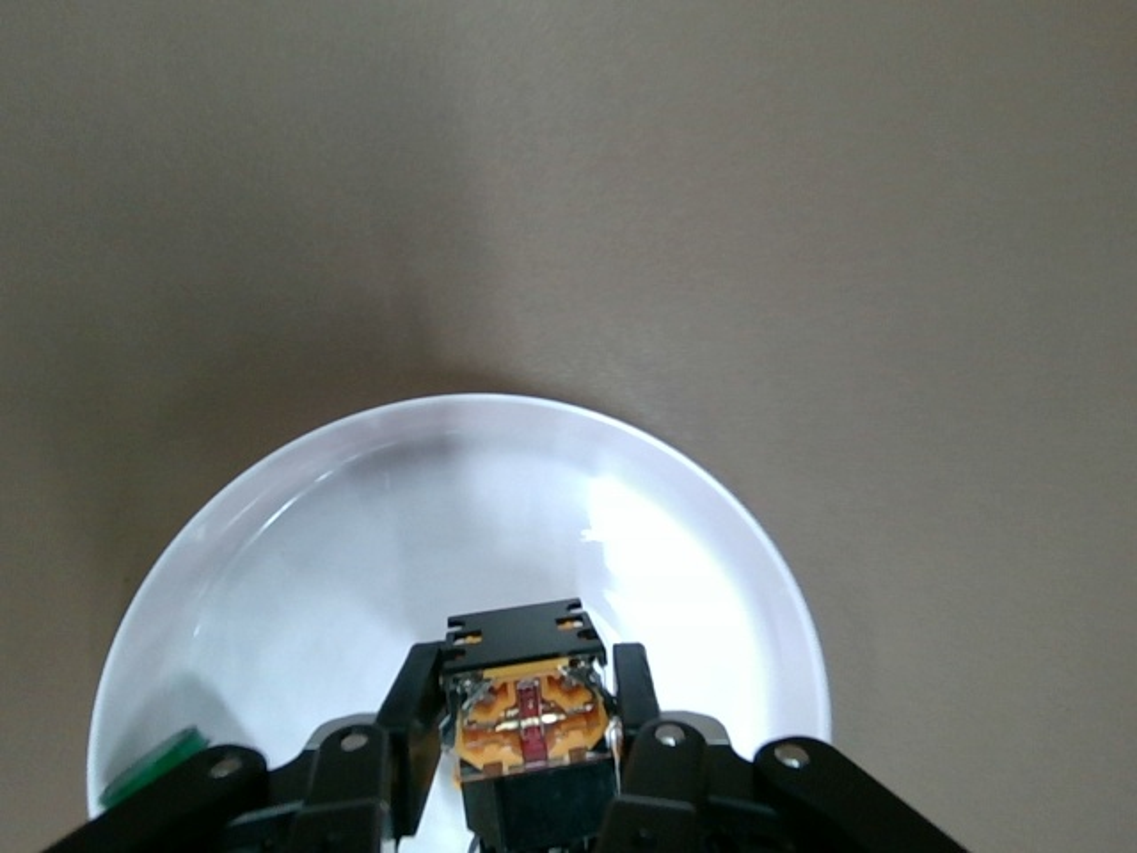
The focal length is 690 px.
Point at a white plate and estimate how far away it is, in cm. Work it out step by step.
Position in the image: (413, 514)
Edge pixels: (124, 617), (780, 559)
Span in pixels = sqrt((780 - 124)^2 + (617 - 559)^2) = 659 px
Real span ≈ 15.9 cm
Depth = focal length * real span / span in pixels = 690 * 15.9 / 659 = 16.6 cm
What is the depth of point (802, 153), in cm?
19.1
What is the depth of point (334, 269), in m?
0.176
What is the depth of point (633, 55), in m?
0.183
